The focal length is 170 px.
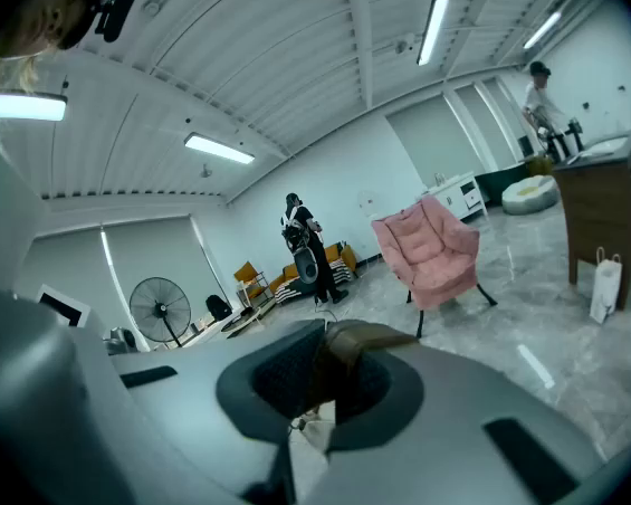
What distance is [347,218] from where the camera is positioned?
10.332ft

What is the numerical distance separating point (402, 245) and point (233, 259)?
3.390 meters

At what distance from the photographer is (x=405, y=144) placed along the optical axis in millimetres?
2542

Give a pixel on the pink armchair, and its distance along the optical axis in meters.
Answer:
(429, 253), 1.175 meters

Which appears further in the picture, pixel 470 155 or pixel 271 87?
pixel 470 155

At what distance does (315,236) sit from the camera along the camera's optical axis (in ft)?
7.215

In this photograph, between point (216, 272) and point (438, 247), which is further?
point (216, 272)

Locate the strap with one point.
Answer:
[361,341]

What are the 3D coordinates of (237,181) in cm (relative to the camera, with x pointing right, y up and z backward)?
(-179.9, 159.3, -347.7)

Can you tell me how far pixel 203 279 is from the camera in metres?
2.956

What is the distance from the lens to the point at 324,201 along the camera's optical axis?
10.503 feet

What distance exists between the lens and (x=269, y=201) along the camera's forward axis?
11.595 feet

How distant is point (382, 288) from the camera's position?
6.574 feet

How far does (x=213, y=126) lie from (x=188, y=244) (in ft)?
7.403

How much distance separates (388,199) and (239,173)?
120.47 inches

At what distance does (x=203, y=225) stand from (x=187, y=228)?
34.8cm

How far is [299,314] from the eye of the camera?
8.258 ft

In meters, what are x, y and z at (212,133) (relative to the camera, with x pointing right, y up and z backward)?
(-1.338, 1.493, -1.684)

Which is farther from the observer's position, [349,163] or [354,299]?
[349,163]
